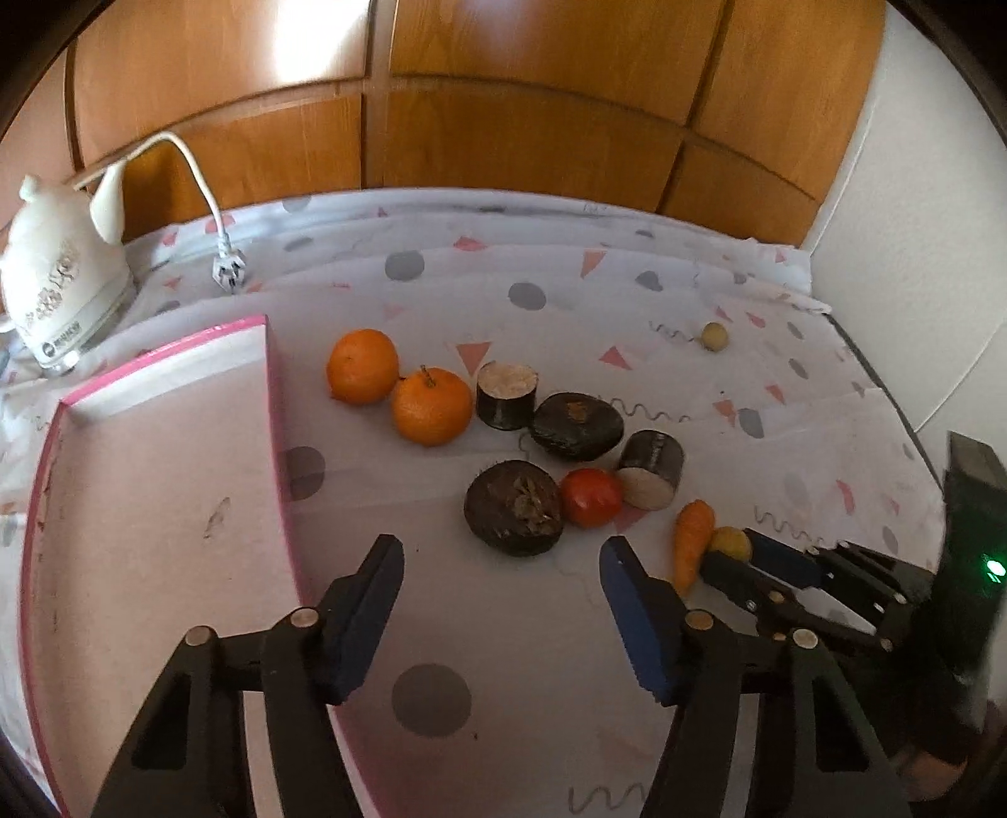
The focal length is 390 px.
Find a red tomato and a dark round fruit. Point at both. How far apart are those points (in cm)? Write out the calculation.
Red tomato: pixel (590, 498), depth ≈ 17.1 cm
Dark round fruit: pixel (513, 507), depth ≈ 15.9 cm
Offset in the image plane ≈ 3.5 cm
Depth offset = 17.1 − 15.9 = 1.2 cm
Distance = √(offset in the image plane² + depth offset²) = √(3.5² + 1.2²) = 3.7 cm
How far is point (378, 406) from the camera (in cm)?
20.3
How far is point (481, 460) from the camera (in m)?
0.195
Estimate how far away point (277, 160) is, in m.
0.279
